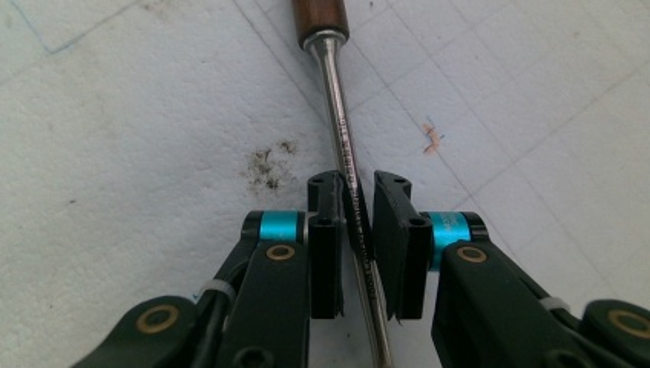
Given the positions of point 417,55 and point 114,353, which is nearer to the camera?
point 114,353

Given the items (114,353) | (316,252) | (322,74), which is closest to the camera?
(114,353)

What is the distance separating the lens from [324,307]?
7.8 cm

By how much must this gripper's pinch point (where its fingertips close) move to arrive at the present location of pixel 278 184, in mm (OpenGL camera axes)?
(-26, 7, 0)

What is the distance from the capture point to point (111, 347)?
49mm

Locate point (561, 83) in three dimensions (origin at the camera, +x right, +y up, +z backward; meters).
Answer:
(0.086, 0.036, -0.120)

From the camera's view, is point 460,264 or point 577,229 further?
point 577,229

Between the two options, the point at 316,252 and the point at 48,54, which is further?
the point at 48,54

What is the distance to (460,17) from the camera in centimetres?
12.2

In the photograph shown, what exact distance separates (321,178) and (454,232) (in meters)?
0.04

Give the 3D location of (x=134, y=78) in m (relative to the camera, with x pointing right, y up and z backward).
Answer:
(-0.068, 0.037, -0.118)

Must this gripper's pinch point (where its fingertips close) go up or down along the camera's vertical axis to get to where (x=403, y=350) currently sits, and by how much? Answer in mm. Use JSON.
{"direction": "down", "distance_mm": 46}

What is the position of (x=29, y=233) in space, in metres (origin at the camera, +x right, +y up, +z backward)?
(-0.099, -0.017, -0.111)

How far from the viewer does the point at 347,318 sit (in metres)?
0.11

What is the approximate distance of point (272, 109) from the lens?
0.12m

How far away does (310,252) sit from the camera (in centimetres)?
7.4

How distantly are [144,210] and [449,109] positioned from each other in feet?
0.36

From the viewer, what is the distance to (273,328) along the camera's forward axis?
0.166 ft

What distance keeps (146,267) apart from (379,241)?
0.08 m

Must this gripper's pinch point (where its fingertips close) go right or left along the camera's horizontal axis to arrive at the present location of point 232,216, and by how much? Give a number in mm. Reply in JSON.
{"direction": "left", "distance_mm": 41}

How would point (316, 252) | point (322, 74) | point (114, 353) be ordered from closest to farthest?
point (114, 353), point (316, 252), point (322, 74)

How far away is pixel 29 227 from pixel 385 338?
0.12 metres

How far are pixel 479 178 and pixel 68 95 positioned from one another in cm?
14.7

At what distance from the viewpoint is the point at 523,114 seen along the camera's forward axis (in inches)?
4.65

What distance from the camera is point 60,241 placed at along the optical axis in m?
0.11

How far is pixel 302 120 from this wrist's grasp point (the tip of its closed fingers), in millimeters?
35

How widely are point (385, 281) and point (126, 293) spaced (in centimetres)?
8.5
